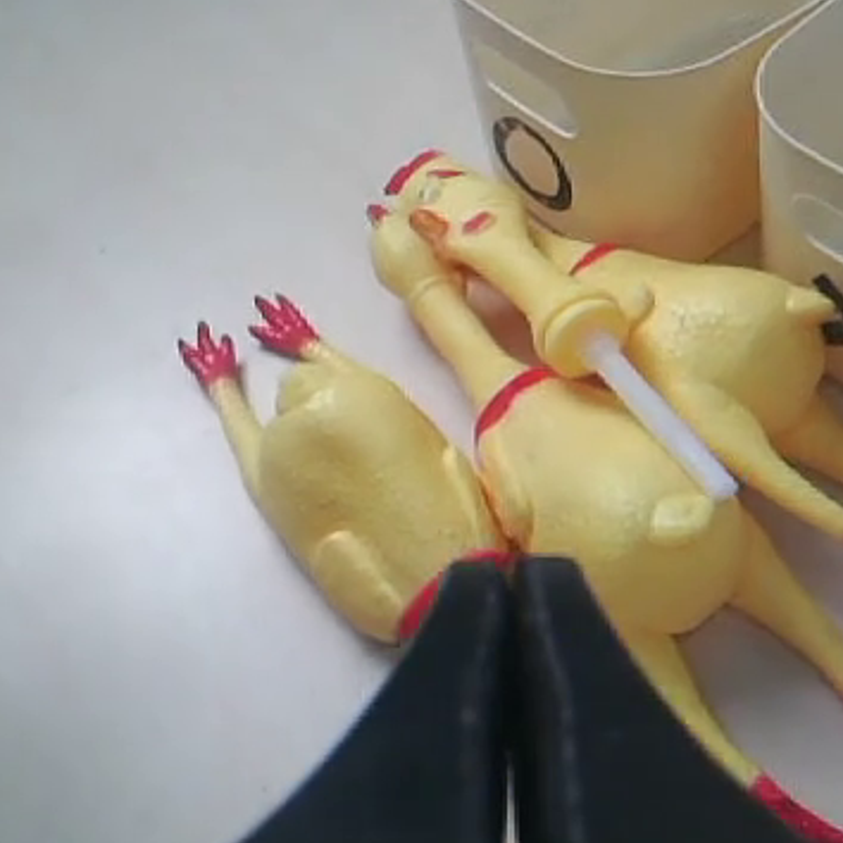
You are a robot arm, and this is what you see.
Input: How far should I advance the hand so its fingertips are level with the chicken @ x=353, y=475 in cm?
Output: 33.1
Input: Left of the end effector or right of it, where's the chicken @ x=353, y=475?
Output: left
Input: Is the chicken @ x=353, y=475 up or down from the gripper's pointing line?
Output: down
